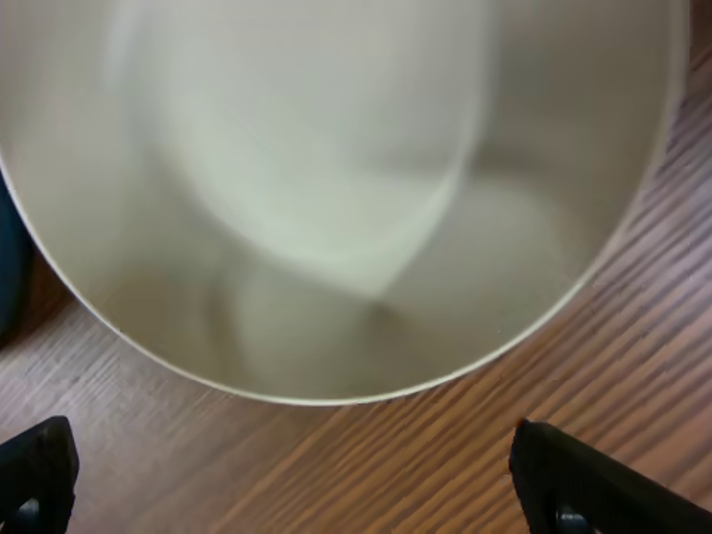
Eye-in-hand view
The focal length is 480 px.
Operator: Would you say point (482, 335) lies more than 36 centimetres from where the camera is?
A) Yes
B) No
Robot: B)
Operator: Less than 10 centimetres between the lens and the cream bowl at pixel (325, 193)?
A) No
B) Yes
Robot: A)
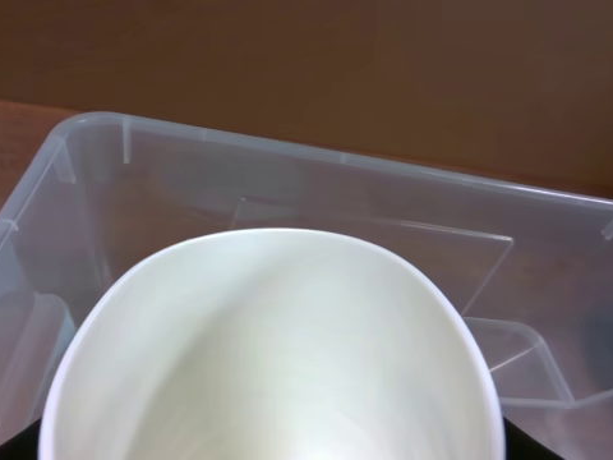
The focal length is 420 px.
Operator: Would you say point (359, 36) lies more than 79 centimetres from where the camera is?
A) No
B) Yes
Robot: A)
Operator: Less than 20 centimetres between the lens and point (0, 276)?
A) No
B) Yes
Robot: B)
